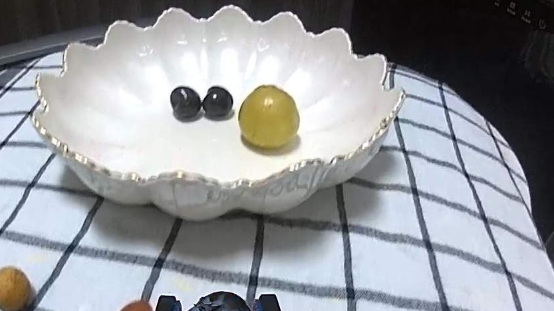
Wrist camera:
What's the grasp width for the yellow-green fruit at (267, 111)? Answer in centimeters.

4.7cm

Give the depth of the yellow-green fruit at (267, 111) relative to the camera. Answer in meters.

0.303m

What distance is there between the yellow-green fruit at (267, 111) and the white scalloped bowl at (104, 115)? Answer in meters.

0.148m

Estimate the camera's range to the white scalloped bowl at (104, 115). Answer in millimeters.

353mm

